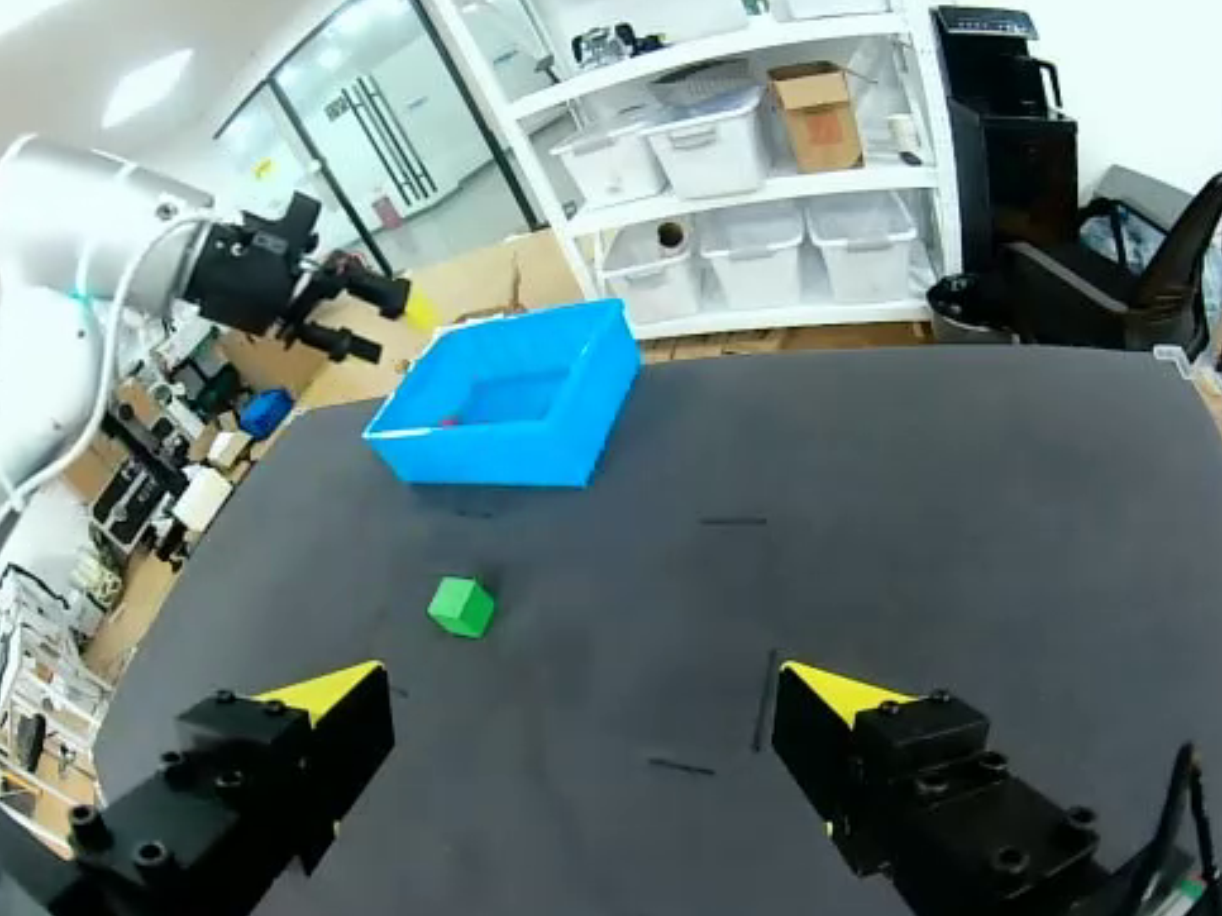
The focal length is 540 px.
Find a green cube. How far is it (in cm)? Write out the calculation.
Position in the image: (461, 611)
Edge pixels: (436, 593), (493, 621)
Size in pixels = √((493 - 436)² + (621 - 593)²) = 64 px
Real size ≈ 4.4 cm
Depth = focal length · real size / size in pixels = 540 · 4.4 / 64 = 37.1 cm
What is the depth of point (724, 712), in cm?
26.0
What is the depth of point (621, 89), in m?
1.45
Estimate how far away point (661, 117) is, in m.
1.17
